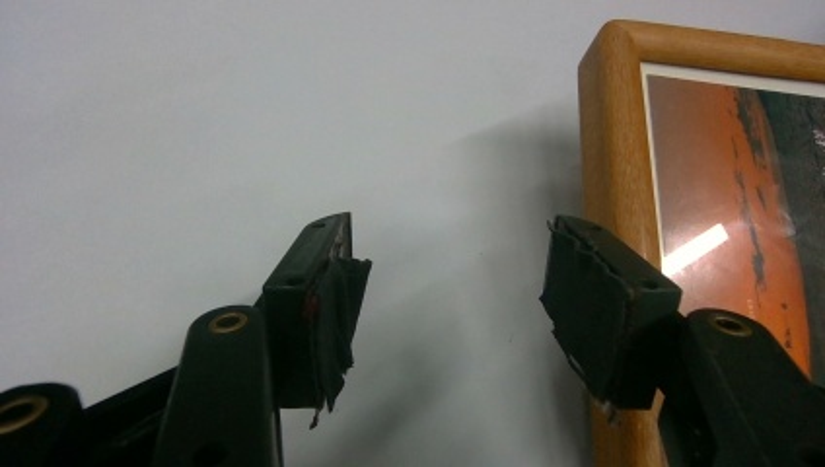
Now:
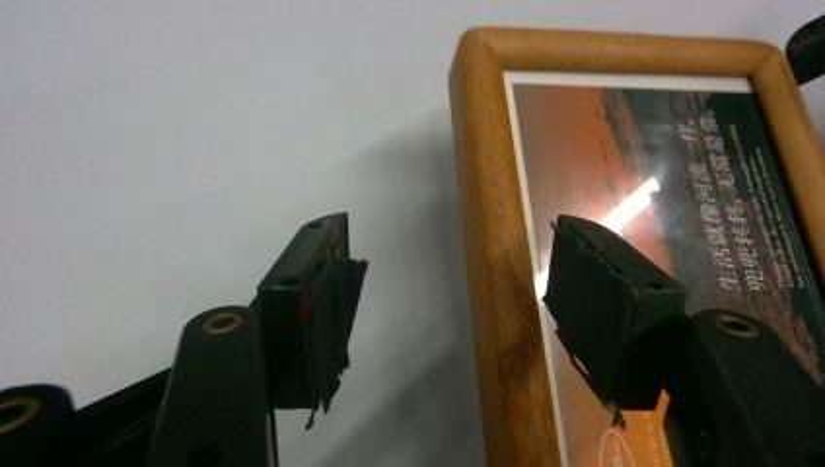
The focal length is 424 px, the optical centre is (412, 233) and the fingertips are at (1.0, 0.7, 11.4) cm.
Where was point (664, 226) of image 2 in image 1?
[794, 225]
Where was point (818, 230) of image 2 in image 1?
out of view
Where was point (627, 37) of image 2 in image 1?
[768, 41]
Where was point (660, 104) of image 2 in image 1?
[796, 108]
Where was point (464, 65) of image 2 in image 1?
[603, 52]
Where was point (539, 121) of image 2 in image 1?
[671, 112]
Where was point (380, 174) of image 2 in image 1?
[481, 160]
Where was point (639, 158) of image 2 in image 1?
[770, 157]
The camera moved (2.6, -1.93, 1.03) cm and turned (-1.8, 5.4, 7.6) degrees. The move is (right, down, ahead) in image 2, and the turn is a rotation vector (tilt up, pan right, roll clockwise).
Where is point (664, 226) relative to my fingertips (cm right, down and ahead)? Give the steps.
In image 1: (794, 225)
Lens distortion: small
Corrected for the turn = (794, 225) rotated by (1.8, -5.4, -7.6) degrees = (723, 168)
Parallax in x = 723 - 664 = 59 px
Pixels from centre = 723 - 412 = 311 px
Depth = (focal length * move right - pixels from centre * move ahead) / parallax = (424 * 2.6 - 311 * 1.03) / 59 = (1102.4 - 320.33) / 59 = 782.07 / 59 = 13.3 cm
Right of the camera = (x - centre x) * depth / focal length = (664 - 412) * 13.3 / 424 = 7.9 cm
Down from the camera = (y - centre y) * depth / focal length = (226 - 233) * 13.3 / 424 = -0.2 cm
Offset = (right, down, depth) - fingertips = (7.9, -0.2, 13.3) - (1.0, 0.7, 11.4) = (6.9, -0.9, 1.9) cm
Between the fingers? no
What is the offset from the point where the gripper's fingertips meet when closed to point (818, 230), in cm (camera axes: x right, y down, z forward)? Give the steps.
In image 1: out of view, so can't triangulate
Estimated depth: about 13.1 cm
Right of the camera: about 12.7 cm
Down from the camera: about -0.1 cm
Offset = (right, down, depth) - fingertips = (12.7, -0.1, 13.1) - (1.0, 0.7, 11.4) = (11.7, -0.8, 1.7) cm
Between the fingers? no
